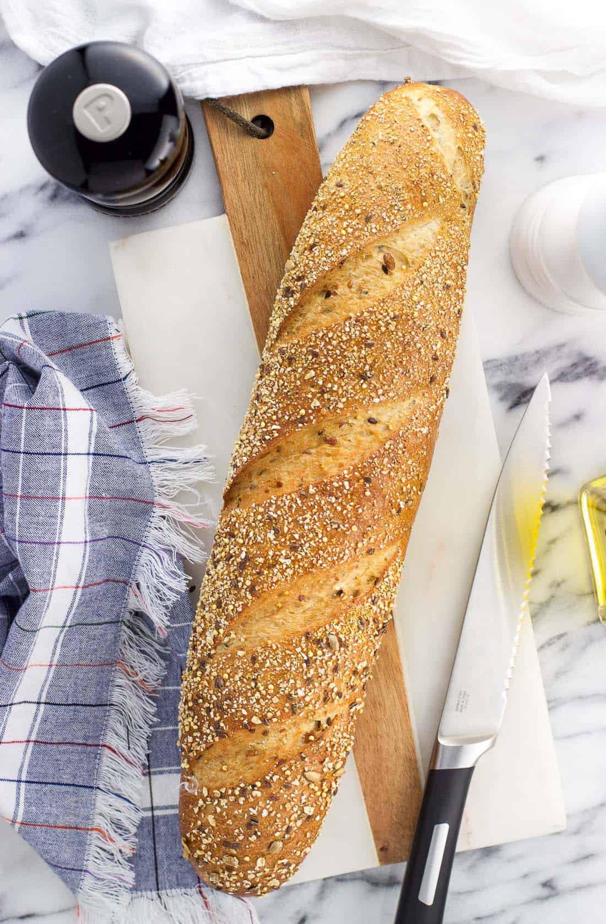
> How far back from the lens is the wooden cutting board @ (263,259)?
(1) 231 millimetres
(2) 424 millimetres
(2) 424 millimetres
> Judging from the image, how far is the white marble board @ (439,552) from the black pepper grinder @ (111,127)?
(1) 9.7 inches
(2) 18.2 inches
(1) 9.7 inches
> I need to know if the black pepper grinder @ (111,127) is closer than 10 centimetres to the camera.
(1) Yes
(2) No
(2) No
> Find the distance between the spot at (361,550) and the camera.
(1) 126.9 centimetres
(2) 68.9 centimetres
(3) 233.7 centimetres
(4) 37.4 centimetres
(4) 37.4 centimetres
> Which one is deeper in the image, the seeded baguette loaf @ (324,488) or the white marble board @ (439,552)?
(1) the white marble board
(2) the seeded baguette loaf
(1) the white marble board
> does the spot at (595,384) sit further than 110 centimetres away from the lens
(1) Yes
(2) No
(2) No
